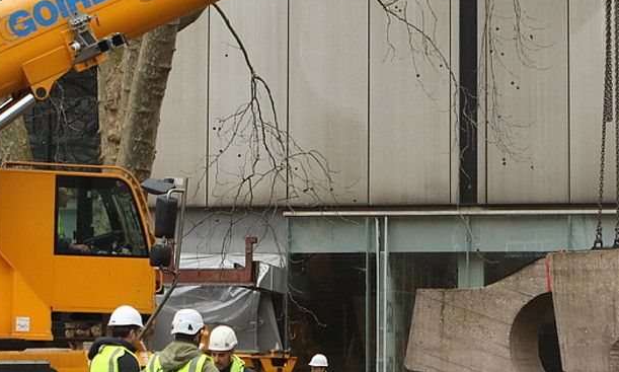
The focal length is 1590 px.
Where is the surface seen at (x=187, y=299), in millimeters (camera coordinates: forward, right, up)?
(19441, -1471, -1375)

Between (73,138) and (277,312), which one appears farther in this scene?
(73,138)

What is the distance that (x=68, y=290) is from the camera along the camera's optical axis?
15591mm

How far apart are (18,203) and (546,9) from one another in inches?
414

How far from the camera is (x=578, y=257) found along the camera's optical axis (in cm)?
1355

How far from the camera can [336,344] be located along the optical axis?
2396 cm

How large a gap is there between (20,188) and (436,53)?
9672 millimetres

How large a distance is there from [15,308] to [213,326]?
4.27 meters

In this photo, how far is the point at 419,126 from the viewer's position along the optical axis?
2360cm

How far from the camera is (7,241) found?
50.7ft

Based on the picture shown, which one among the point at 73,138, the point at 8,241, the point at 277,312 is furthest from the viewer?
the point at 73,138

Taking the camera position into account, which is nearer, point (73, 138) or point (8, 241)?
point (8, 241)

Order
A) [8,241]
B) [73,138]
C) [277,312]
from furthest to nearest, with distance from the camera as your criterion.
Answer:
[73,138] > [277,312] > [8,241]

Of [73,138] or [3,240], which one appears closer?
[3,240]

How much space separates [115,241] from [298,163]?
26.4 feet

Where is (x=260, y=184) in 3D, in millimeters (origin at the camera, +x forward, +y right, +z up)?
(23705, -719, 16)

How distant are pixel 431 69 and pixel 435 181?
1677 millimetres

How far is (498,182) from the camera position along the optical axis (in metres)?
23.4

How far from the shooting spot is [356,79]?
2374cm

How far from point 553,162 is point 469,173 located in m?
1.25

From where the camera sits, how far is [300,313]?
24045 millimetres

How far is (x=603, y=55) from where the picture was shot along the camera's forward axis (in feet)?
76.3

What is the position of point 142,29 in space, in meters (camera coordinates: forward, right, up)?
(14.80, -1.54, 1.44)
